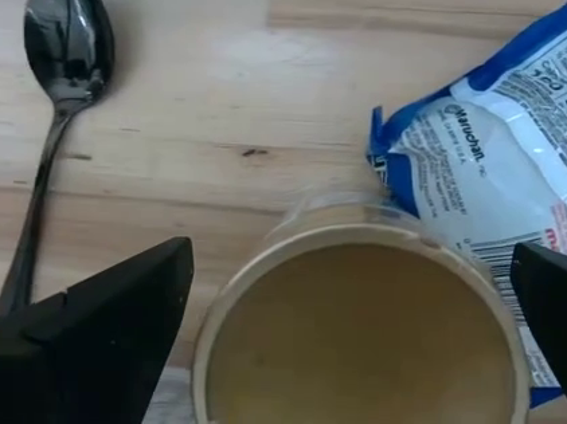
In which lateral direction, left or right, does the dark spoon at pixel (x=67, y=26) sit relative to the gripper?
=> left
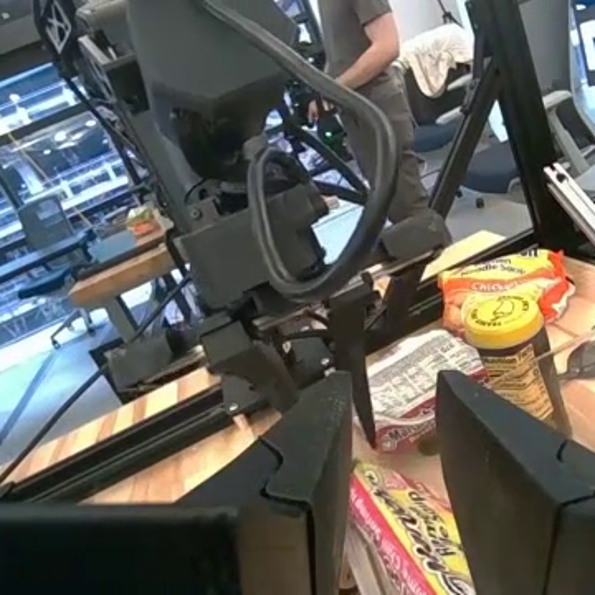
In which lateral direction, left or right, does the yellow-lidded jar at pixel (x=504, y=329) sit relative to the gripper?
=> right
